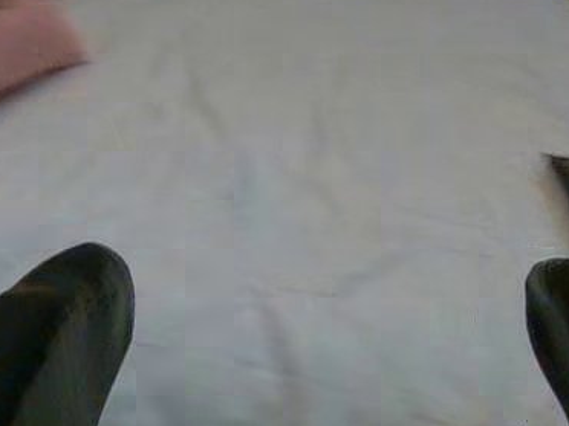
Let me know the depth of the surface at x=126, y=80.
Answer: Its depth is about 632 mm.
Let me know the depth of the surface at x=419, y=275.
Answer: Its depth is about 384 mm.
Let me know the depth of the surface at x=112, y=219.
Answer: Its depth is about 418 mm.
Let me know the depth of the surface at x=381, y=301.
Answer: Its depth is about 366 mm.
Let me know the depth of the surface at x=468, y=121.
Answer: Its depth is about 584 mm.
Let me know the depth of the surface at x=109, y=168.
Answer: Its depth is about 473 mm.
